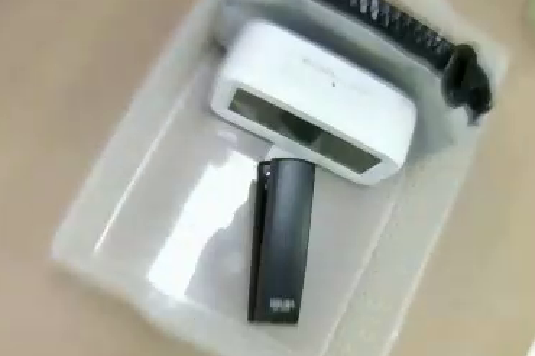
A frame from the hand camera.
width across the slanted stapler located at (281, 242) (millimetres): 39
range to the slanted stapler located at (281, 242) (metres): 0.353
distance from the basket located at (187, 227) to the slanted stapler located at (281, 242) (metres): 0.071
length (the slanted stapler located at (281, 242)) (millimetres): 113
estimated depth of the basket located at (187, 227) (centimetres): 37.1
